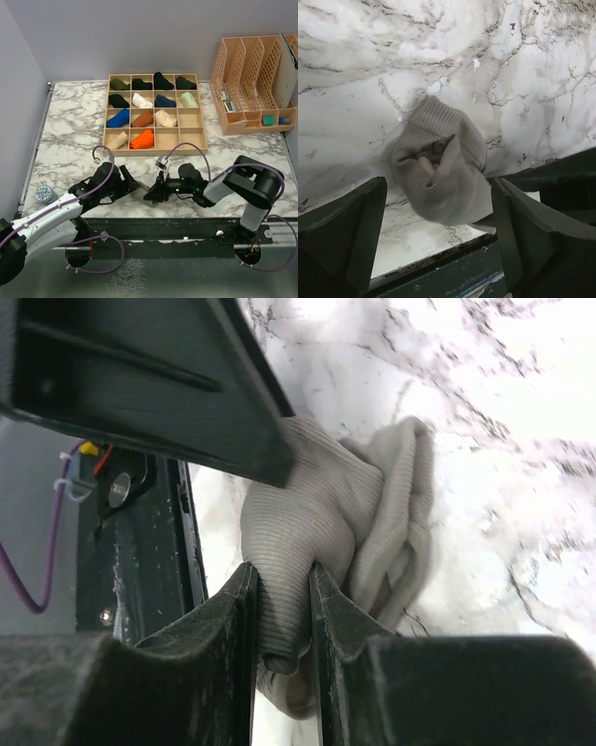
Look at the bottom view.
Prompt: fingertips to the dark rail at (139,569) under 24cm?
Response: yep

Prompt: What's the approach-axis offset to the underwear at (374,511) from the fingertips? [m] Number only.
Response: 0.019

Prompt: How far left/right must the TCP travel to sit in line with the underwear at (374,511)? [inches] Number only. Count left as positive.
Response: -1.4

